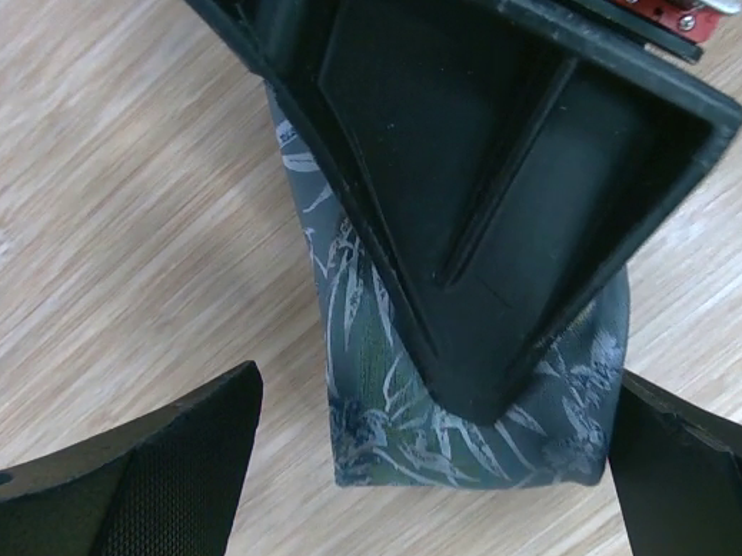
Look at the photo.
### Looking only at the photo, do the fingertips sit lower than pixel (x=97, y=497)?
no

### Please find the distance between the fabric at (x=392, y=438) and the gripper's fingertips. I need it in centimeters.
2.7

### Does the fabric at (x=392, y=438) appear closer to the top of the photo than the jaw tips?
no

